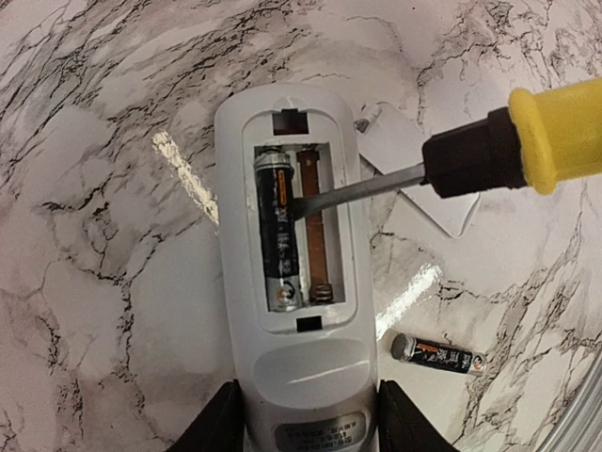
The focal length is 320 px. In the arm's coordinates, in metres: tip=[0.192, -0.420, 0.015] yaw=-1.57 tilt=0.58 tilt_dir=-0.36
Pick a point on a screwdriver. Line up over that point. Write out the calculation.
Screwdriver: at (538, 141)
Spot straight below the gripper: (310, 398)
Offset right in the picture: about 0.020 m
Offset up in the picture: about 0.059 m
Picture right, in the arm's axes = (cos(yaw), sin(yaw)) = (cos(-1.57), sin(-1.57)) = (0.001, -1.000)
Picture up, in the arm's axes = (-sin(yaw), cos(yaw)) = (1.000, 0.001)
Move = offset right * picture right + offset up * picture up = 0.020 * (0.001, -1.000) + 0.059 * (1.000, 0.001) = (0.059, -0.020) m
New position = tip + move = (0.192, -0.420) + (0.059, -0.020) = (0.251, -0.440) m
Distance to move = sqrt(0.059^2 + (-0.020)^2) = 0.062 m
Lined up before the move (within 0.02 m)? 0.062 >= 0.02, so no
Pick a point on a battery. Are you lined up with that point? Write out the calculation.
Battery: at (273, 164)
Spot straight below the gripper: (310, 398)
Offset right in the picture: about -0.012 m
Offset up in the picture: about 0.070 m
Picture right, in the arm's axes = (cos(yaw), sin(yaw)) = (cos(-1.57), sin(-1.57)) = (0.001, -1.000)
Picture up, in the arm's axes = (-sin(yaw), cos(yaw)) = (1.000, 0.001)
Move = offset right * picture right + offset up * picture up = -0.012 * (0.001, -1.000) + 0.070 * (1.000, 0.001) = (0.070, 0.012) m
New position = tip + move = (0.192, -0.420) + (0.070, 0.012) = (0.262, -0.408) m
Distance to move = sqrt(0.070^2 + 0.012^2) = 0.071 m
Lined up (within 0.02 m)? 0.071 >= 0.02, so no
